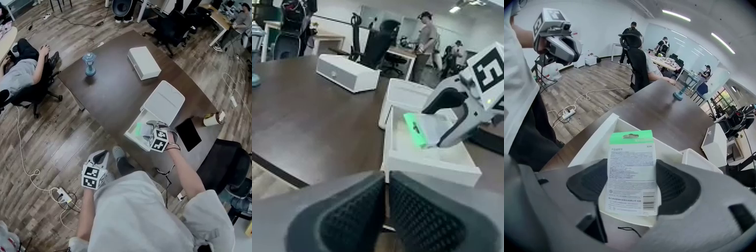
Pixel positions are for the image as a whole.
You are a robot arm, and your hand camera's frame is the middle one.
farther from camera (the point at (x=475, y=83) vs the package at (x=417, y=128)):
the package at (x=417, y=128)
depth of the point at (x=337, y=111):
495 mm
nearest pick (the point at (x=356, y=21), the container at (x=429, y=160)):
the container at (x=429, y=160)
